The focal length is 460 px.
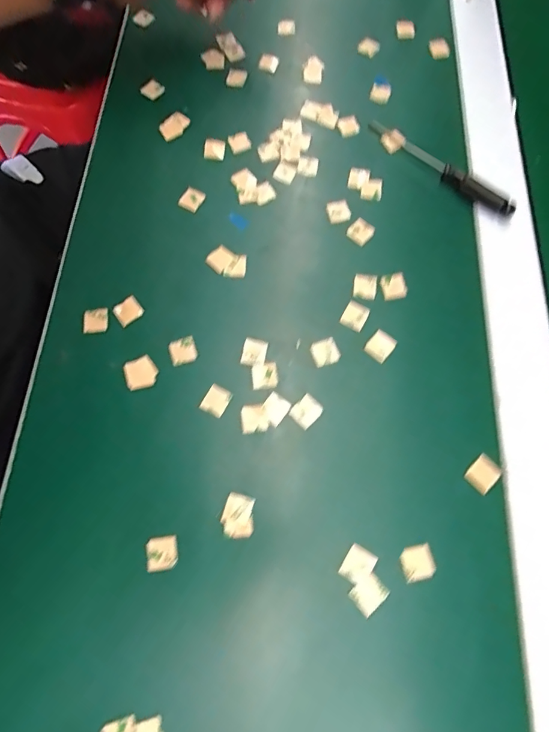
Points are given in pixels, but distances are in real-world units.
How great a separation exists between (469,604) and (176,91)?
44.3 centimetres

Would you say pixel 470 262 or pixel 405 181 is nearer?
pixel 470 262

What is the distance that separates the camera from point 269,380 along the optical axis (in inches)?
11.61

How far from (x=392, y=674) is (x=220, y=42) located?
51.5 cm

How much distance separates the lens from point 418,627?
0.303 m

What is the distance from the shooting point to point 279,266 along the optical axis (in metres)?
0.328

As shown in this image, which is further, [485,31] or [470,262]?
[485,31]

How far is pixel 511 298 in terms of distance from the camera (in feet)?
1.038

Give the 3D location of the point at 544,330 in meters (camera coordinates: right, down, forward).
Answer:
(0.179, -0.024, 0.303)

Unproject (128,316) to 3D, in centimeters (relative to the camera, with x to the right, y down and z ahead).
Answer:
(-9.9, -3.4, 31.1)

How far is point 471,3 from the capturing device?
1.381 feet

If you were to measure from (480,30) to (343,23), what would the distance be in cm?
12.8

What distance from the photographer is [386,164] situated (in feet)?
1.191

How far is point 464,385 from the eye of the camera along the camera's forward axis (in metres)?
0.293

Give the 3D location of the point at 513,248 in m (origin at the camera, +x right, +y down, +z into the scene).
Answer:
(0.173, -0.085, 0.330)

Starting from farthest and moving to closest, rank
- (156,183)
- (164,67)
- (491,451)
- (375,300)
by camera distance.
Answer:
1. (164,67)
2. (156,183)
3. (375,300)
4. (491,451)

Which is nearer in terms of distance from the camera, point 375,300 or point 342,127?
point 375,300

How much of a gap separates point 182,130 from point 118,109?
0.057m

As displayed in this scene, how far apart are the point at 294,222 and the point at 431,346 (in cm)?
13.7

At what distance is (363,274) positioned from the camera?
0.323m

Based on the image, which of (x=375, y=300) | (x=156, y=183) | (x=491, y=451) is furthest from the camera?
(x=156, y=183)

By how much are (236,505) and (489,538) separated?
0.159 metres

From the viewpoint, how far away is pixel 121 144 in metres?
0.366
